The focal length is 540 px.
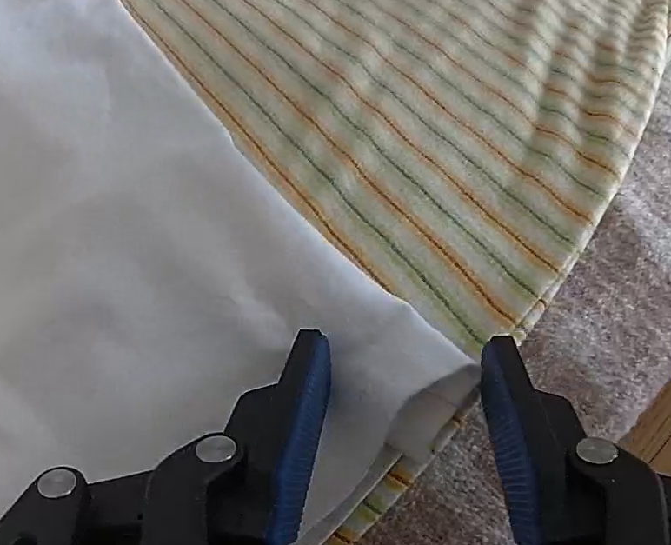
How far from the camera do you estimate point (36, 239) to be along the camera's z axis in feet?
0.442

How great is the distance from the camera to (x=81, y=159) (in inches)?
5.72

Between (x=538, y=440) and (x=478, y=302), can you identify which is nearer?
(x=538, y=440)

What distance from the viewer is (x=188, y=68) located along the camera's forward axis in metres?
0.181

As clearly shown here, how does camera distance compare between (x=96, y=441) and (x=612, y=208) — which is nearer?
(x=96, y=441)

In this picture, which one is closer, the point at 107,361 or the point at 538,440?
the point at 538,440

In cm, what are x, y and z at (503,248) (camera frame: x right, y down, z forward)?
(4.7, -0.6, 14.5)

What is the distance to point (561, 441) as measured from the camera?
8.1cm

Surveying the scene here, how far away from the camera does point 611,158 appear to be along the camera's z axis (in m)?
0.151

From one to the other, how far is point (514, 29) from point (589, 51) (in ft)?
0.102

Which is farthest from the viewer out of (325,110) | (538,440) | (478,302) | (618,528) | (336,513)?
(325,110)

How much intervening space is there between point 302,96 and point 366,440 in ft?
0.367

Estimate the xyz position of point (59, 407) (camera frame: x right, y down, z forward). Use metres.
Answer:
(-0.070, 0.035, 0.119)

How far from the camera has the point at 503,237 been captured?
0.146m

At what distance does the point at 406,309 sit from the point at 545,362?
41 millimetres

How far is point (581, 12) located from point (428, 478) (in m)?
0.187

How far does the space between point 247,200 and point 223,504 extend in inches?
3.24

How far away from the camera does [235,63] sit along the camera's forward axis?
0.593ft

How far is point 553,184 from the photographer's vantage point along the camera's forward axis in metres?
0.151

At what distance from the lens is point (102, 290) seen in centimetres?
12.8

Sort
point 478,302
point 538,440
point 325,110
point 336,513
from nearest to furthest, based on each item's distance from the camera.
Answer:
point 538,440, point 336,513, point 478,302, point 325,110

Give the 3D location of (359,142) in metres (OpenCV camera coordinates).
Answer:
(0.007, -0.040, 0.162)

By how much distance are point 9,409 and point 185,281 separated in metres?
0.060
